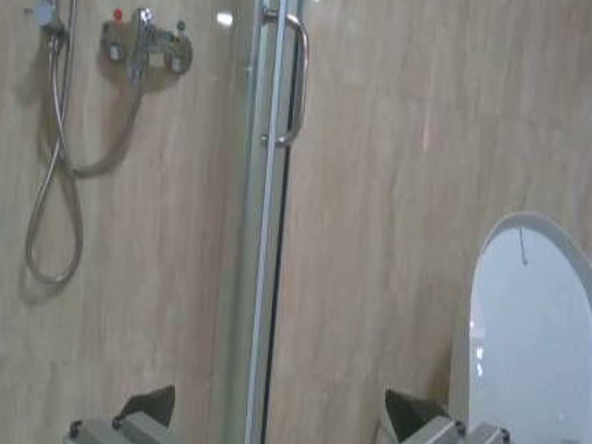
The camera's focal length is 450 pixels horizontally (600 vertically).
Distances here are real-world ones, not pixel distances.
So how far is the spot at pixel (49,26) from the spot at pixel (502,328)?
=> It's about 105.6 cm.
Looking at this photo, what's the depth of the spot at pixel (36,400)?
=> The spot at pixel (36,400) sits about 95.0 cm away.
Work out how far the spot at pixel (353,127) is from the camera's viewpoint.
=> The camera is 116.0 cm from the spot at pixel (353,127).
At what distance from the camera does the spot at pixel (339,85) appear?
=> That's 115.0 cm.
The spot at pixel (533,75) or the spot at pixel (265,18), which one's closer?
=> I'd say the spot at pixel (265,18).
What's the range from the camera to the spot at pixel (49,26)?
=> Roughly 87.8 cm from the viewpoint.
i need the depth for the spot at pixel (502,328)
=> It's 98.3 cm away.
